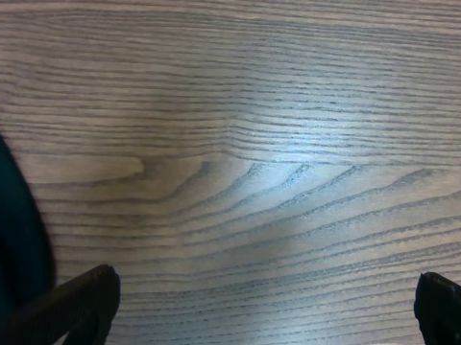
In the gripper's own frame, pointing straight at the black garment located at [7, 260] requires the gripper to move down.
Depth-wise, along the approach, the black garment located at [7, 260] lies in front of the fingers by 5 centimetres.
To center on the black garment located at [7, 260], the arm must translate left.
